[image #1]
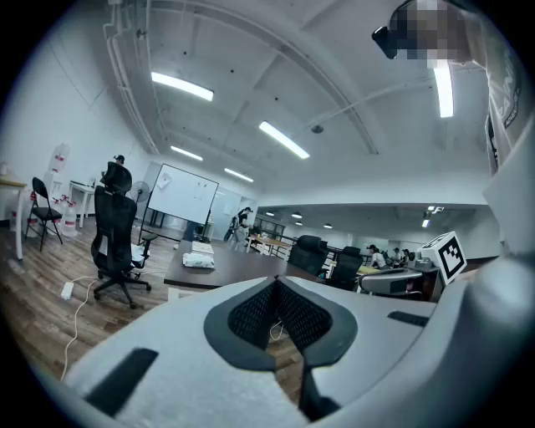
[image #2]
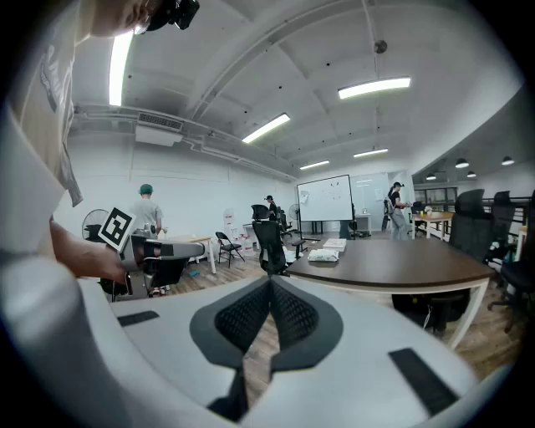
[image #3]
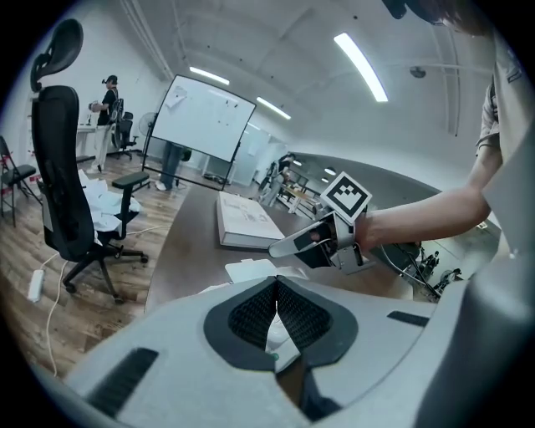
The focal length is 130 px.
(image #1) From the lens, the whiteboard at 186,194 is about 2.16 m away.
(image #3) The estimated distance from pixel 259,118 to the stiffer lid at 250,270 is 5.42 m.
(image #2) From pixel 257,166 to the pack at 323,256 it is 4.12 m.
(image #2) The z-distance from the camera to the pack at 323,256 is 0.77 m.
